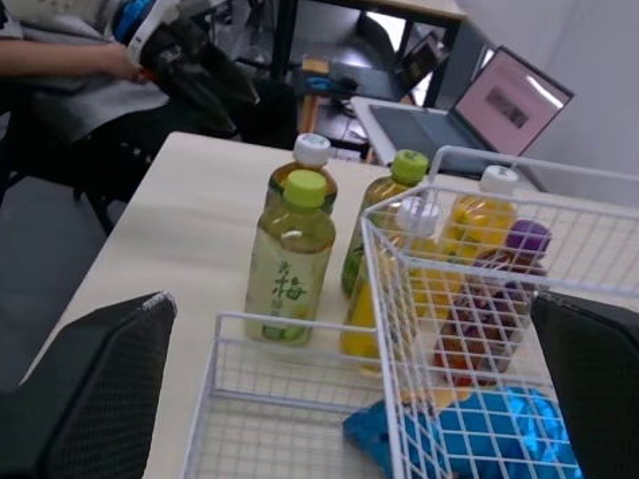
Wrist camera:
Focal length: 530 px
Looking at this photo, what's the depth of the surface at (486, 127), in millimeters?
About 1219 millimeters.
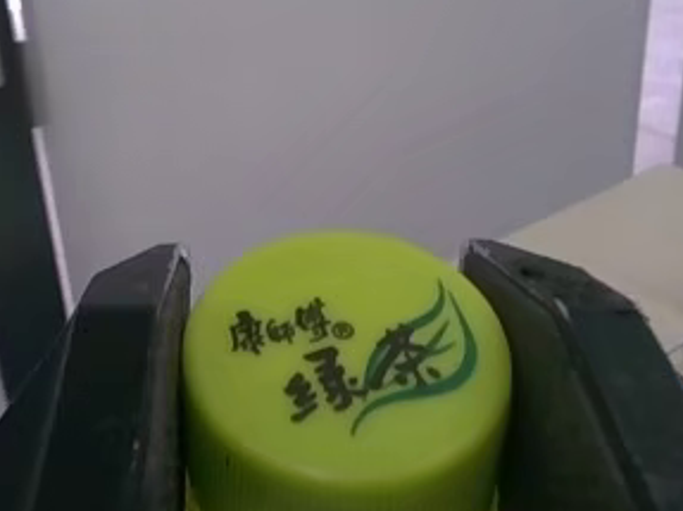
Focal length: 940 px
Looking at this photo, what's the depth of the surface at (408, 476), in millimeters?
About 77 millimeters.
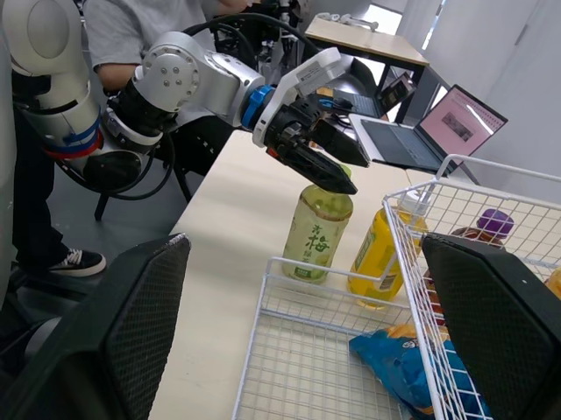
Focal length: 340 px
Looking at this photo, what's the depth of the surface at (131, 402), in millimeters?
About 64 millimeters.
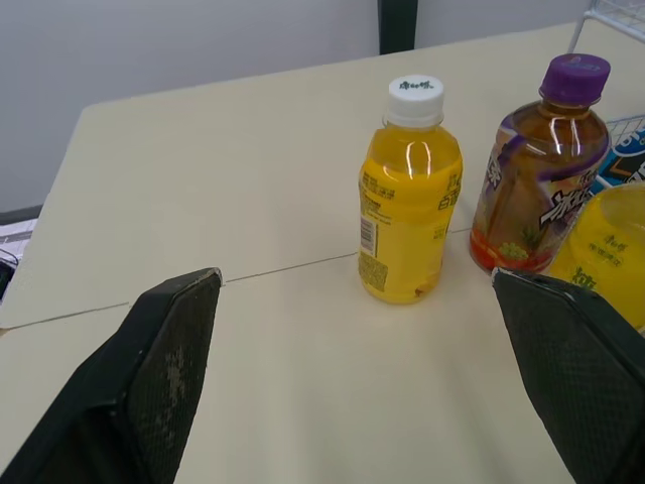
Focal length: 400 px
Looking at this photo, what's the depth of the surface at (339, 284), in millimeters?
About 316 millimeters.
